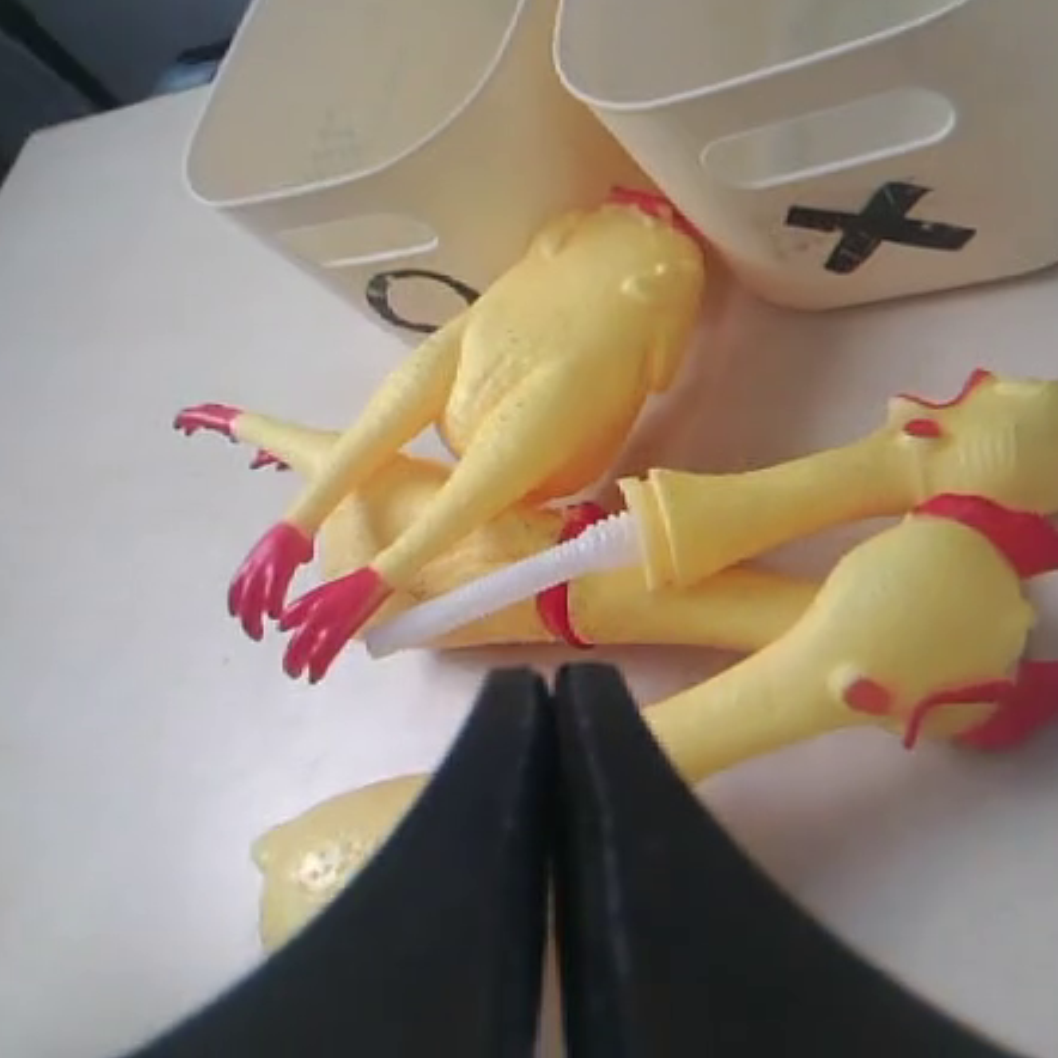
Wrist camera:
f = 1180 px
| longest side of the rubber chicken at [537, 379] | 21 centimetres |
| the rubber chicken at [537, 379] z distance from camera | 42 centimetres |
